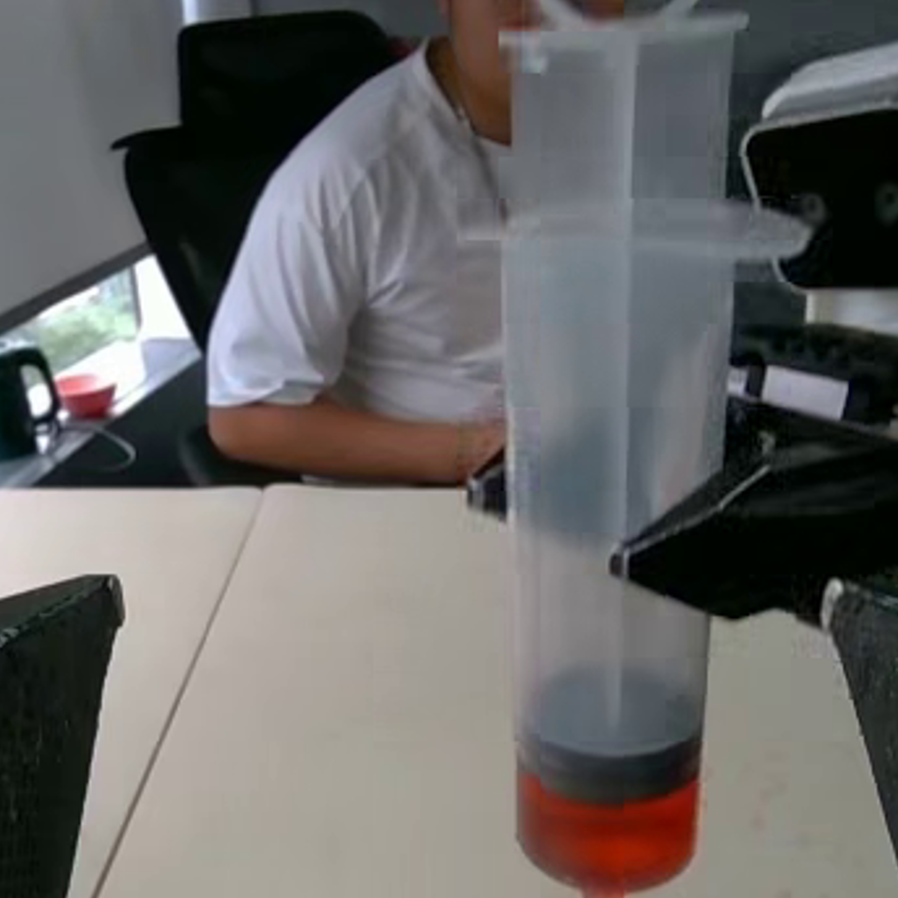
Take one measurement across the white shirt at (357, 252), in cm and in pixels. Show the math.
Actual size ≈ 30.3 cm
Edges: (356, 404), (359, 91)
Apparent size = √((359 - 356)² + (404 - 91)²) = 313 px
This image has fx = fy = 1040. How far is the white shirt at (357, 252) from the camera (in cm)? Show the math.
Distance from the camera = focal length · actual size / apparent size = 1040 · 30.3 / 313 = 100.7 cm
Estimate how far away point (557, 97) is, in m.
0.163
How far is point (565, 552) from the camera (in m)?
0.182
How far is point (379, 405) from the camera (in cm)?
107.5
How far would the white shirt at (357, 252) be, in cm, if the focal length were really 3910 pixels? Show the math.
Distance from the camera = focal length · actual size / apparent size = 3910 · 30.3 / 313 = 378.5 cm
